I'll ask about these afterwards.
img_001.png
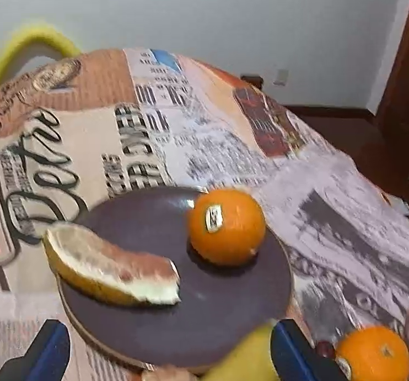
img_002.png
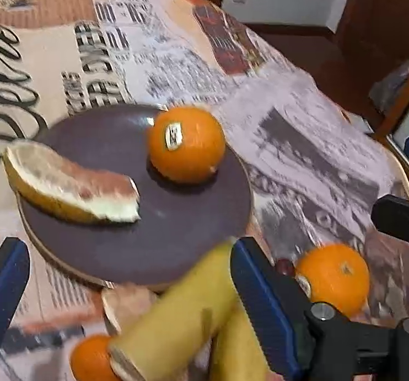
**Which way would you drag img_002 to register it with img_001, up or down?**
down

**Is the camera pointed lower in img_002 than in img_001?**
yes

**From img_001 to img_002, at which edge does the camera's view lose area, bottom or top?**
top

